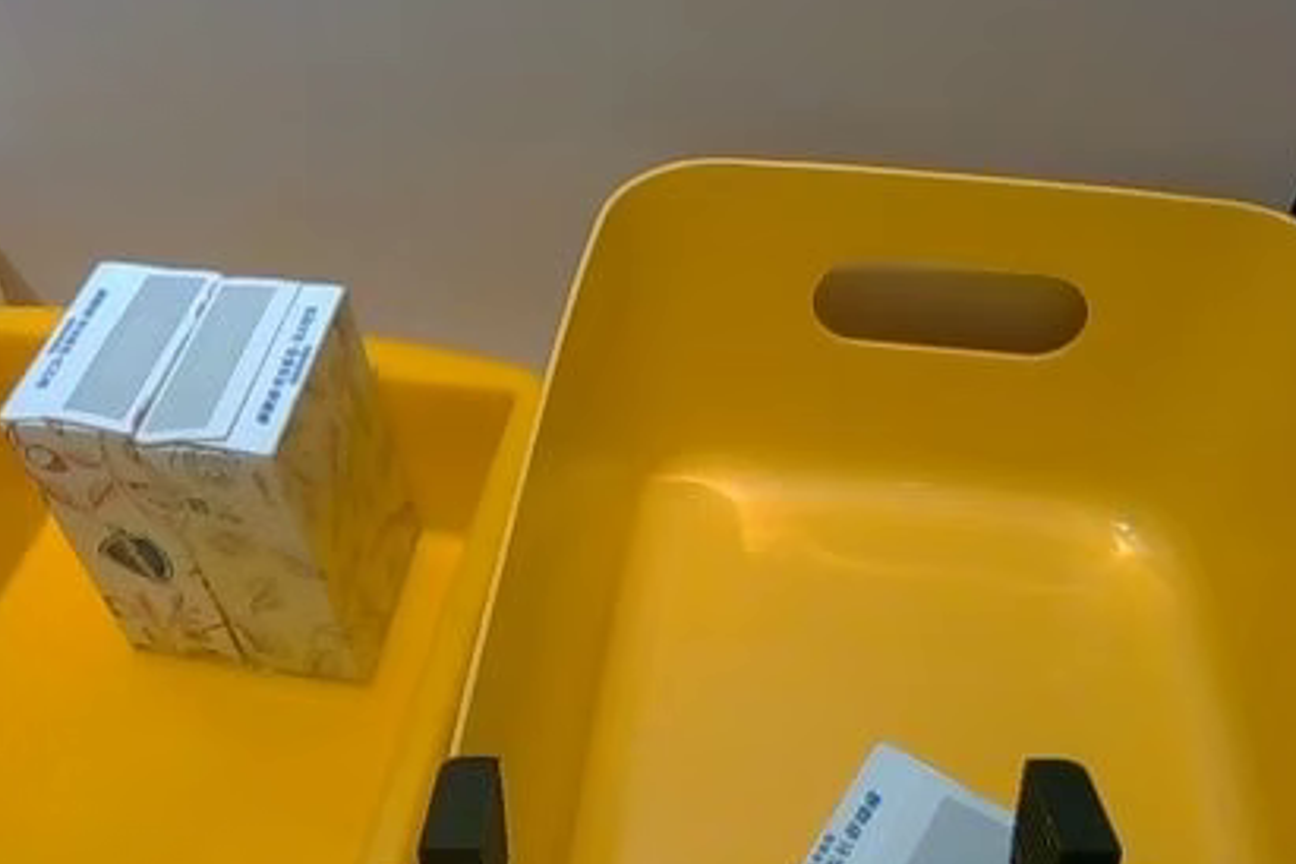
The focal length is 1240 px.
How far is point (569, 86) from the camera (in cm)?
34.4
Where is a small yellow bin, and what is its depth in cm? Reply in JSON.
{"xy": [985, 474], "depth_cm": 41.1}
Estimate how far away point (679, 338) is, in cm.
37.8
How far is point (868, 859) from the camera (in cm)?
22.8
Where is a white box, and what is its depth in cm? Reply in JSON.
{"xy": [263, 439], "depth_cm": 28.6}
